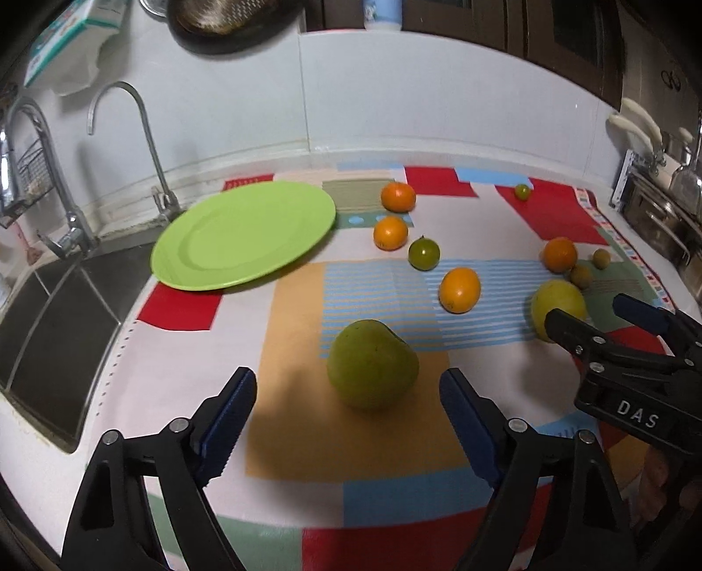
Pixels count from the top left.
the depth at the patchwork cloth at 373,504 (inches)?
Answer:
4.3
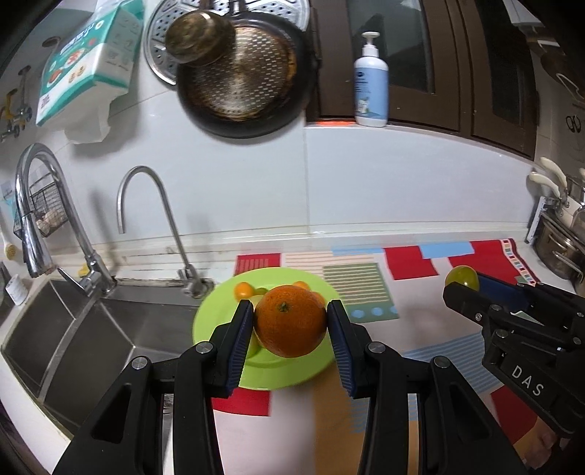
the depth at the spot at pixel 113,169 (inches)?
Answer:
13.8
